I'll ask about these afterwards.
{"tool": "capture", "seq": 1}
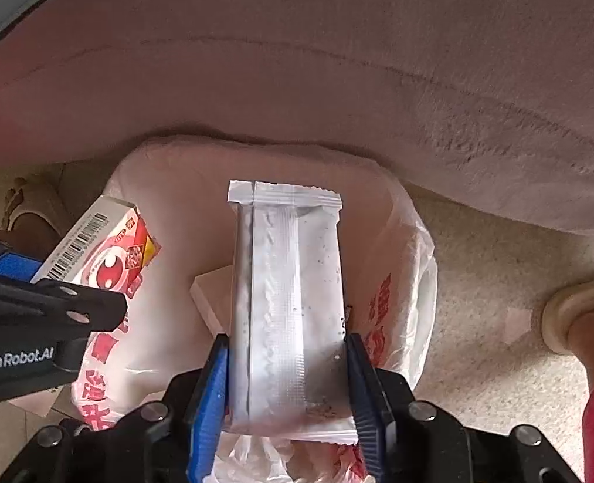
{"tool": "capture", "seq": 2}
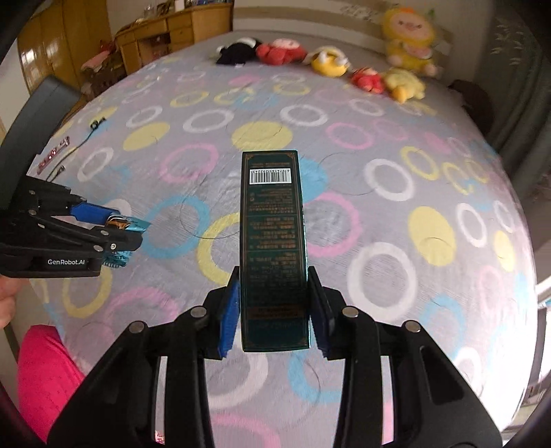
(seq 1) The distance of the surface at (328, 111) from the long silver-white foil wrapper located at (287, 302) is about 0.093 m.
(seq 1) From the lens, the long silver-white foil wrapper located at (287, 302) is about 0.116 m away.
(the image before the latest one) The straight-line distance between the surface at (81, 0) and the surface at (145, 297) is 0.257 m.
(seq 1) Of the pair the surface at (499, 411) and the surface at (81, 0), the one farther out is the surface at (499, 411).
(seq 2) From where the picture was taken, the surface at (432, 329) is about 0.195 m away.
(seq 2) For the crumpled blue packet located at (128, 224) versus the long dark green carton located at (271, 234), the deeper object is the crumpled blue packet.
